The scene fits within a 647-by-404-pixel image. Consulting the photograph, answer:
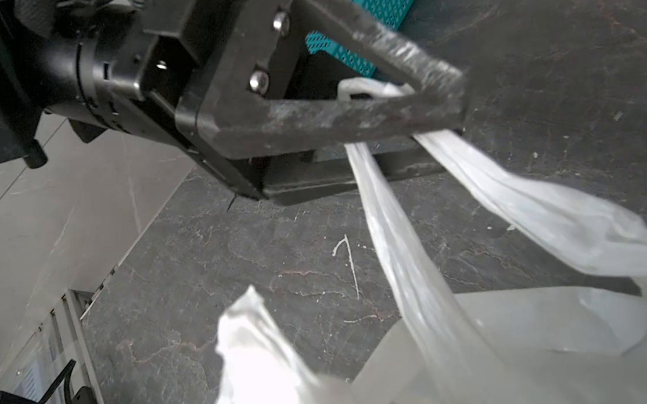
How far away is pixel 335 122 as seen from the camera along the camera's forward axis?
0.391 feet

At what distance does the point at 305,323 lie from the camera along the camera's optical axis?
1.295 ft

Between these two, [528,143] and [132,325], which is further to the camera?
[132,325]

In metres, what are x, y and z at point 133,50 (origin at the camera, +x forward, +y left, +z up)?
(0.121, 0.063, 0.046)

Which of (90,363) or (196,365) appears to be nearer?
(196,365)

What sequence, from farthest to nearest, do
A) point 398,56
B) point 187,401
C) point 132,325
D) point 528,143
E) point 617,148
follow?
1. point 132,325
2. point 187,401
3. point 528,143
4. point 617,148
5. point 398,56

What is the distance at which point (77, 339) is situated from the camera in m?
0.573

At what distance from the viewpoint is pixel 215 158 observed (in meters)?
0.139

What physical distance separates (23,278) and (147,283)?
0.250 m

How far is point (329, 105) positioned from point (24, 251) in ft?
2.287

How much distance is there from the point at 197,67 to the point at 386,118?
64 millimetres

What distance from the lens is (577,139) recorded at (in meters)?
0.353

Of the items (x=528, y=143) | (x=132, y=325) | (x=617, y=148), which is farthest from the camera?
(x=132, y=325)

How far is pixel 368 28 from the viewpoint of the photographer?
124 mm

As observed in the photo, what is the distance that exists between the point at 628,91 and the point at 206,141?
14.87 inches

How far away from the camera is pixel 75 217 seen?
25.01 inches

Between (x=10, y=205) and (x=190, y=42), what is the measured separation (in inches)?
25.11

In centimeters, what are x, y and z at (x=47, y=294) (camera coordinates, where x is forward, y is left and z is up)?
(64.6, 48.6, -15.2)

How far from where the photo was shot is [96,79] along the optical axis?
0.138m

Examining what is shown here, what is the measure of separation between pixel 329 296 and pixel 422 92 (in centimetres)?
30.7

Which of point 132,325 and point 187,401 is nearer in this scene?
point 187,401

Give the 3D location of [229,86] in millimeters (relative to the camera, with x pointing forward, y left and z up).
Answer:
(118, 30, 33)

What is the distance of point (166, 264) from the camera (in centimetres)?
55.4
